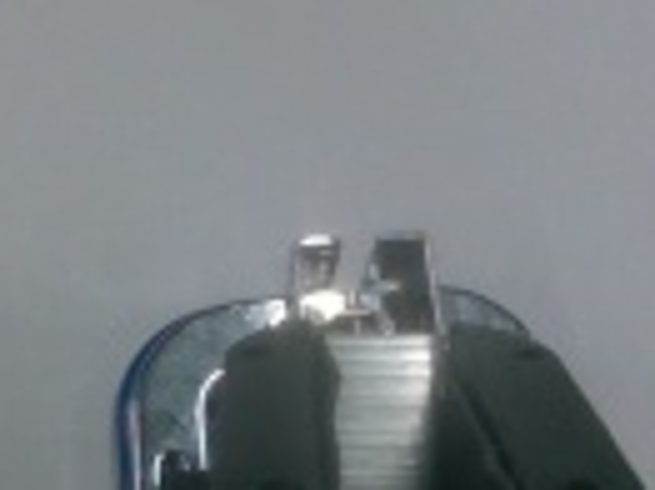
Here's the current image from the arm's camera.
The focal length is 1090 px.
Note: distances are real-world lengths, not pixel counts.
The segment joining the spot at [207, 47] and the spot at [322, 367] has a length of 3.7 in.
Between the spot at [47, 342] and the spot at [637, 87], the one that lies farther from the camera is the spot at [637, 87].
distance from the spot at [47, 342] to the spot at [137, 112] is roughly 1.5 in
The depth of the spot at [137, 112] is 6.6 in.
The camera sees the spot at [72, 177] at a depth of 6.4 in.
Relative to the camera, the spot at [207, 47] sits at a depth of 6.8 in.
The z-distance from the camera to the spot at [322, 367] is 3.6 in.
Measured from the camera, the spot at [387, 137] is 6.6 in away.
